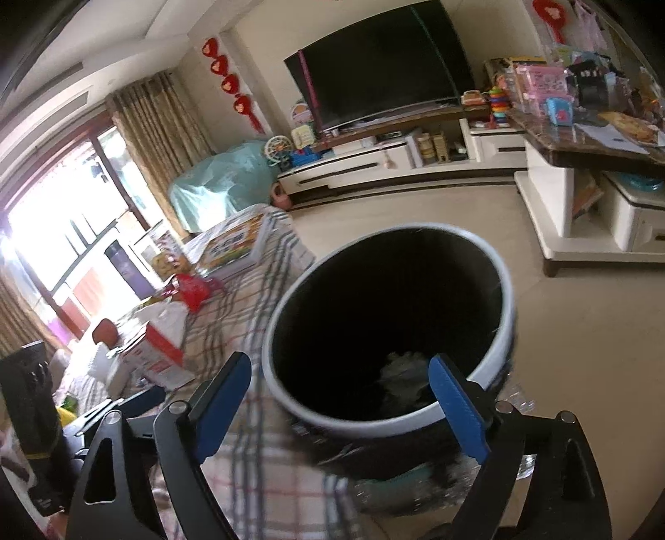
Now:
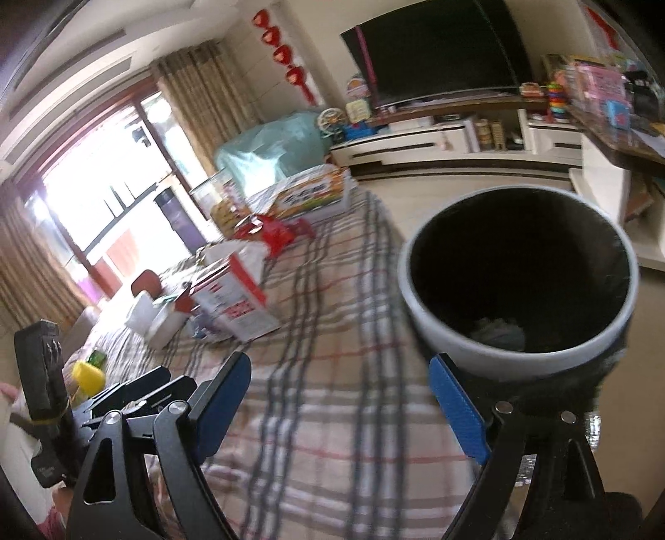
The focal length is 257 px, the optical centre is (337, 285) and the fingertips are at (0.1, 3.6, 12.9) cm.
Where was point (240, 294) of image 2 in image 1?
[157, 355]
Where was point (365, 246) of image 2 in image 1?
[257, 303]
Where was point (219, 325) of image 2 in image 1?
[149, 378]
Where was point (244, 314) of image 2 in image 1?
[165, 369]
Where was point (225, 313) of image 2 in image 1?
[151, 369]
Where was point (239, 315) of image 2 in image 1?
[161, 370]
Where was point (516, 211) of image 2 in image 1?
[403, 253]
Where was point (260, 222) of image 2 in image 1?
[178, 283]
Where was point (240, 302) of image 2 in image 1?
[160, 360]
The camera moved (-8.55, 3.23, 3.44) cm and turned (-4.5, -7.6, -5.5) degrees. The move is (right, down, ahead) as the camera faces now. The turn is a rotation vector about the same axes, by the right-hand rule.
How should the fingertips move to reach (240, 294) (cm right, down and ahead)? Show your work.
In image 1: (157, 355)
Lens distortion: too large to triangulate
Depth by eye ≈ 21.6 cm
Right of the camera ≈ -8.6 cm
Down from the camera ≈ 0.8 cm
Offset = (right, down, depth) - fingertips = (-8.6, 0.8, 21.6) - (0.1, 3.6, 12.9) = (-8.7, -2.8, 8.7) cm
Would closing now pinch that exact spot? no
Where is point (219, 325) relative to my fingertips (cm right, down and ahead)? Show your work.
In image 1: (149, 378)
Lens distortion: too large to triangulate
Depth by eye ≈ 25.3 cm
Right of the camera ≈ -12.7 cm
Down from the camera ≈ 4.3 cm
Offset = (right, down, depth) - fingertips = (-12.7, 4.3, 25.3) - (0.1, 3.6, 12.9) = (-12.8, 0.7, 12.4) cm
Would closing now pinch that exact spot? no
